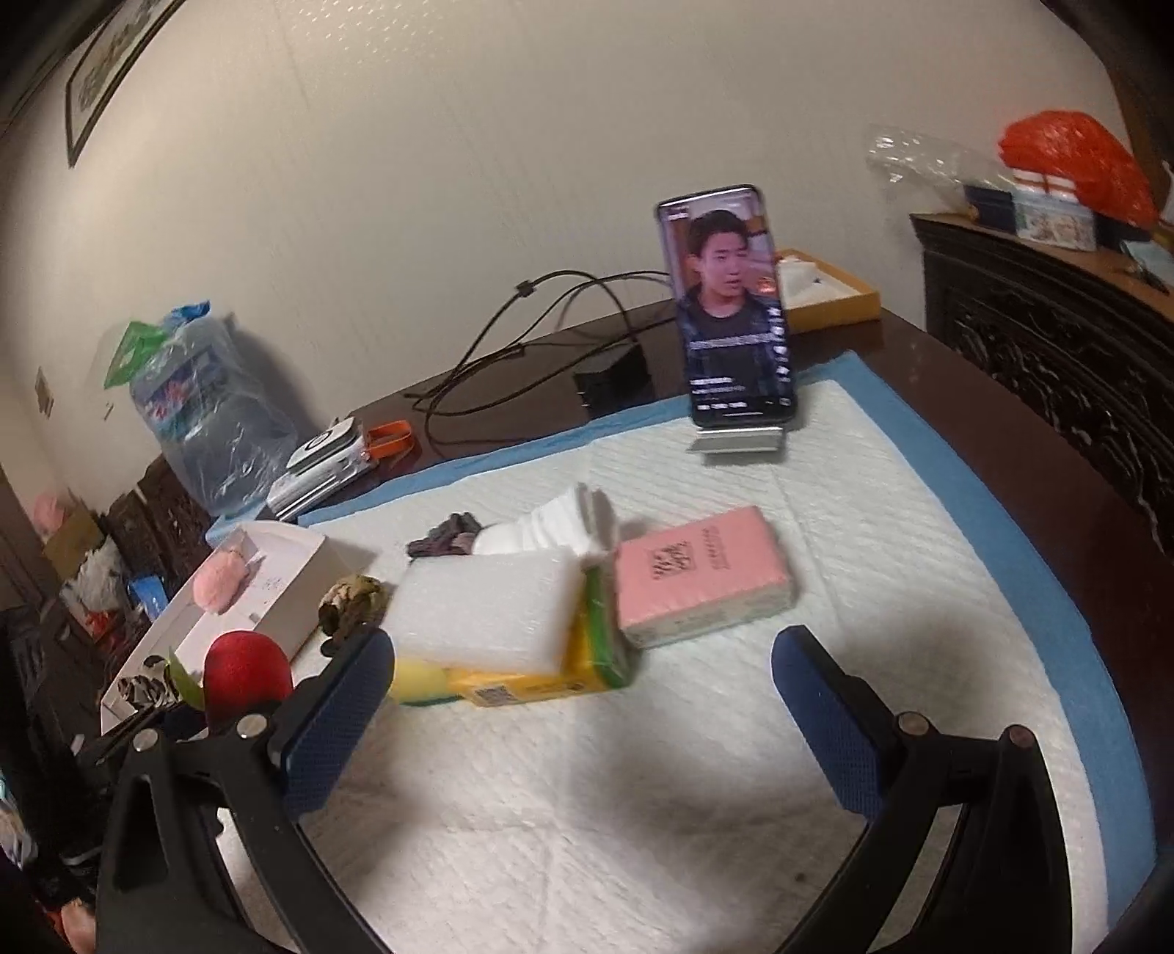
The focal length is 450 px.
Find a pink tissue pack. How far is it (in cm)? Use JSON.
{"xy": [687, 581], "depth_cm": 17.9}
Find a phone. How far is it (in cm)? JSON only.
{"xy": [715, 236], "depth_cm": 24.8}
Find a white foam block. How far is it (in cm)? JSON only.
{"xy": [491, 614], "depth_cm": 17.3}
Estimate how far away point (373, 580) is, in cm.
28.0
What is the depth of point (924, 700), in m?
0.12
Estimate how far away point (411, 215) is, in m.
0.60
